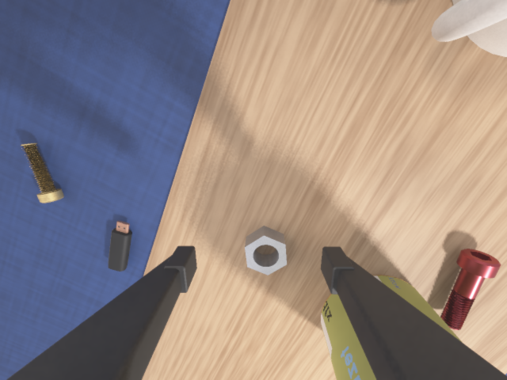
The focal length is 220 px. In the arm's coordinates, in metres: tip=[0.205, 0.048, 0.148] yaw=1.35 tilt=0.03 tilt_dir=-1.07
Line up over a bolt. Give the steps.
Bolt: pixel (42, 176)
Going straight down, the gripper lands at: (260, 212)
Error right in the picture ≈ -0.136 m
Error up in the picture ≈ 0.027 m
Picture right, in the arm's axes = (cos(yaw), sin(yaw)) = (cos(1.35), sin(1.35)) = (0.219, 0.976)
Picture up, in the arm's axes = (-sin(yaw), cos(yaw)) = (-0.976, 0.219)
Move = error right * picture right + error up * picture up = -0.136 * (0.219, 0.976) + 0.027 * (-0.976, 0.219) = (-0.056, -0.127) m
New position = tip + move = (0.205, 0.048) + (-0.056, -0.127) = (0.149, -0.079) m
Distance to move = sqrt((-0.056)^2 + (-0.127)^2) = 0.139 m
Lined up already (within 0.02 m)? 0.139 >= 0.02, so no
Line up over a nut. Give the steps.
Nut: pixel (268, 260)
Going straight down, the gripper lands at: (260, 212)
Error right in the picture ≈ 0.005 m
Error up in the picture ≈ -0.033 m
Picture right, in the arm's axes = (cos(yaw), sin(yaw)) = (cos(1.35), sin(1.35)) = (0.219, 0.976)
Picture up, in the arm's axes = (-sin(yaw), cos(yaw)) = (-0.976, 0.219)
Move = error right * picture right + error up * picture up = 0.005 * (0.219, 0.976) + (-0.033) * (-0.976, 0.219) = (0.033, -0.002) m
New position = tip + move = (0.205, 0.048) + (0.033, -0.002) = (0.238, 0.046) m
Distance to move = sqrt(0.033^2 + (-0.002)^2) = 0.033 m
Lined up already (within 0.02 m)? 0.033 >= 0.02, so no
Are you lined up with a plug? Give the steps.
Plug: pixel (120, 246)
Going straight down, the gripper lands at: (260, 212)
Error right in the picture ≈ -0.096 m
Error up in the picture ≈ -0.024 m
Picture right, in the arm's axes = (cos(yaw), sin(yaw)) = (cos(1.35), sin(1.35)) = (0.219, 0.976)
Picture up, in the arm's axes = (-sin(yaw), cos(yaw)) = (-0.976, 0.219)
Move = error right * picture right + error up * picture up = -0.096 * (0.219, 0.976) + (-0.024) * (-0.976, 0.219) = (0.002, -0.099) m
New position = tip + move = (0.205, 0.048) + (0.002, -0.099) = (0.207, -0.051) m
Distance to move = sqrt(0.002^2 + (-0.099)^2) = 0.099 m
Lined up (within 0.02 m)? 0.099 >= 0.02, so no
